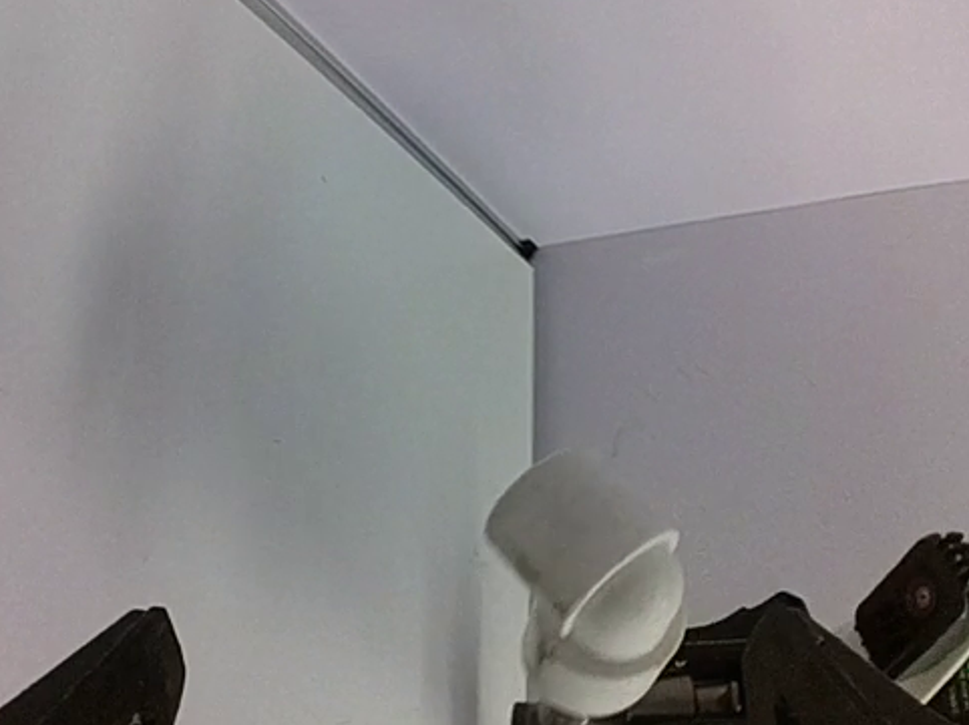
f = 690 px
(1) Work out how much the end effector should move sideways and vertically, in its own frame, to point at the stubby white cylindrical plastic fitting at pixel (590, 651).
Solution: Right by 3 centimeters, then down by 8 centimeters
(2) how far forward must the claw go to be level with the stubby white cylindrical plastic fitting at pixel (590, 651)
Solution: ~5 centimeters
